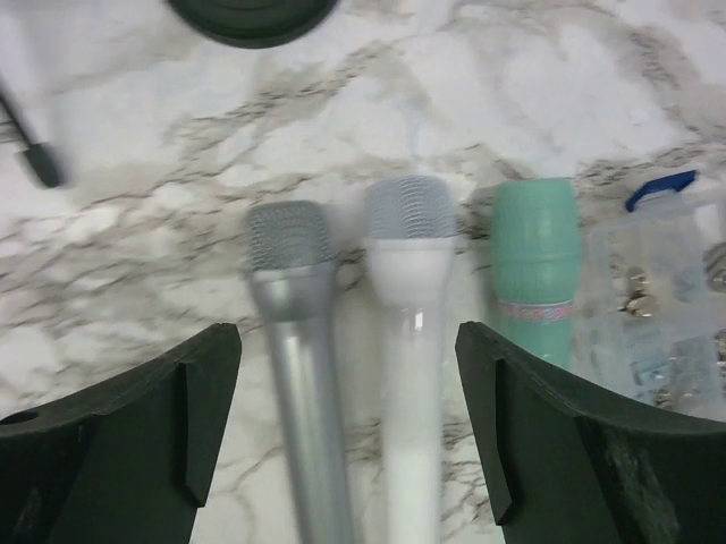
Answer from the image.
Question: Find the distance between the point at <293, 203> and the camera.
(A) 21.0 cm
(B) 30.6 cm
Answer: (A) 21.0 cm

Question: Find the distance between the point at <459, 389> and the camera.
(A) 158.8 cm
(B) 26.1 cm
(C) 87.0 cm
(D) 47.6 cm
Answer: (B) 26.1 cm

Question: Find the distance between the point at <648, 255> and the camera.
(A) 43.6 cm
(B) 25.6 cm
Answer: (B) 25.6 cm

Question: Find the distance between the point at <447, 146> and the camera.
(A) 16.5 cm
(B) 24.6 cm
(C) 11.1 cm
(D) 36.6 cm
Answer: (B) 24.6 cm

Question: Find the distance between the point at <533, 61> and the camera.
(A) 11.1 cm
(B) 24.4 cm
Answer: (B) 24.4 cm

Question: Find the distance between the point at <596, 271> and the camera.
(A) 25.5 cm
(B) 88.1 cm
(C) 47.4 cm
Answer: (A) 25.5 cm

